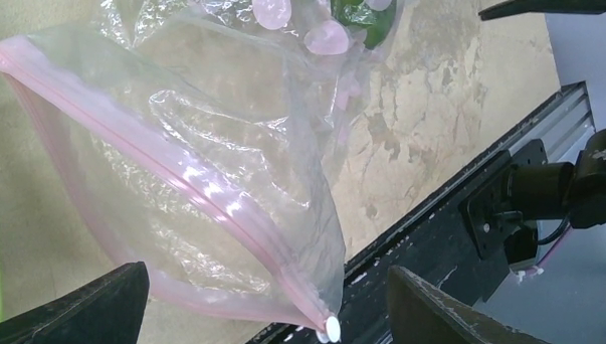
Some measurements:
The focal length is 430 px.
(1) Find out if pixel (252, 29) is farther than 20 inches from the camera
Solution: no
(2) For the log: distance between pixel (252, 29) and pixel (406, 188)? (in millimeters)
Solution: 235 millimeters
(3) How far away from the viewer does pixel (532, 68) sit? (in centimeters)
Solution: 59.7 centimeters
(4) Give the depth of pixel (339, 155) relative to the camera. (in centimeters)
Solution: 35.9 centimeters
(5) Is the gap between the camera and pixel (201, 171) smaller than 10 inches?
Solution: yes
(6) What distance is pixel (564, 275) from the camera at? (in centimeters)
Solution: 59.5 centimeters
